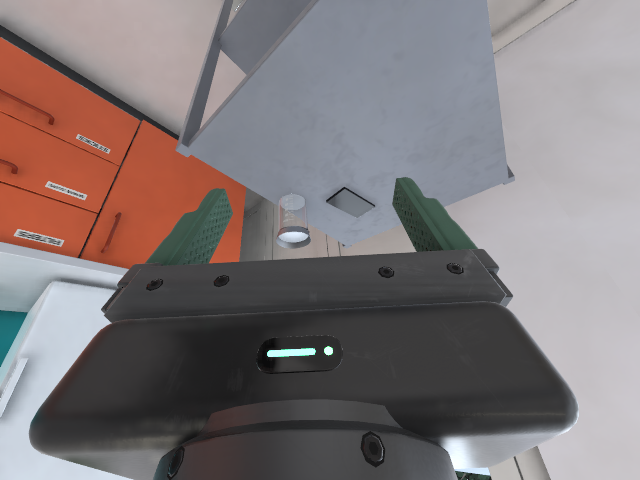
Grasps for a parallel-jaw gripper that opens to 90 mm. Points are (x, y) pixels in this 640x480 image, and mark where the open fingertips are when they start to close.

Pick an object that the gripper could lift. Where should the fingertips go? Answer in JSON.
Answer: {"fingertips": [[336, 210], [363, 193]]}

